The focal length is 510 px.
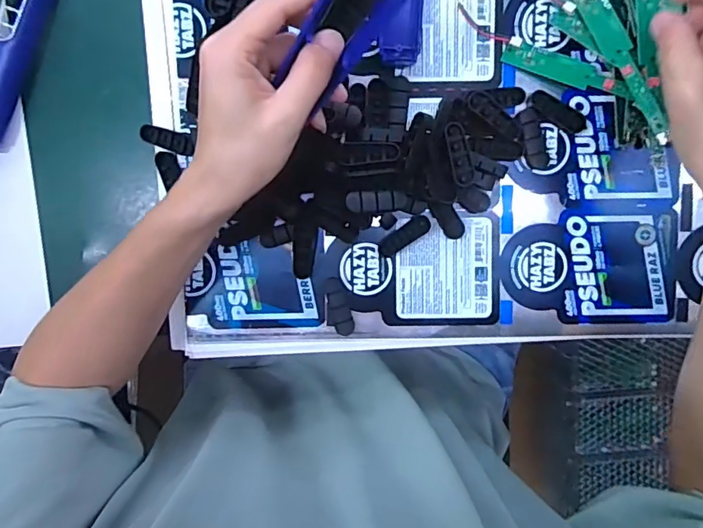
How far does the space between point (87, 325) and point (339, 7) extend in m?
0.259

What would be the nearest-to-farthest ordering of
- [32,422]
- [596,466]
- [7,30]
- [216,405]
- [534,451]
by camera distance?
1. [32,422]
2. [7,30]
3. [216,405]
4. [596,466]
5. [534,451]

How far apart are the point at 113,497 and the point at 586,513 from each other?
33.6cm

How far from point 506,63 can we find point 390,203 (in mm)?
148

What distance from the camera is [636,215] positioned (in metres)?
0.416

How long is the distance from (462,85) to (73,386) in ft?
1.225

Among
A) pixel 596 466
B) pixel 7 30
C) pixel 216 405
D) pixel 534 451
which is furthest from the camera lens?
pixel 534 451

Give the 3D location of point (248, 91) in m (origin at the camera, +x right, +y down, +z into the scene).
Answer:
(-0.058, -0.097, 0.286)

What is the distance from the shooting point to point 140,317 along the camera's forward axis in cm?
36.4

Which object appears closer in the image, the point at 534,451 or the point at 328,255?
the point at 328,255

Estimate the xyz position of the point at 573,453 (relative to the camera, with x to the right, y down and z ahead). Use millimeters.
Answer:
(353, 301, 808)

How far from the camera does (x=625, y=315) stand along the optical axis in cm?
42.4

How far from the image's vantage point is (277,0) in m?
0.277

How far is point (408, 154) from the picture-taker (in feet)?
1.295

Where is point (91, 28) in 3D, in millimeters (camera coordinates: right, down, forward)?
(-210, -190, 410)

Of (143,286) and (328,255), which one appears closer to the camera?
(143,286)

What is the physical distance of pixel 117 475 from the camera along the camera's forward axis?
366mm

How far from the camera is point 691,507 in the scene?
0.327 meters

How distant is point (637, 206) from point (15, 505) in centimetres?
48.4

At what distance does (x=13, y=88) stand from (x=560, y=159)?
44.5 centimetres

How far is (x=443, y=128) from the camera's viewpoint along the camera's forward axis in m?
0.386

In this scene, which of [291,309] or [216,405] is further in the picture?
[216,405]

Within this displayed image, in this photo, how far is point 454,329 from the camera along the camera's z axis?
0.427 m
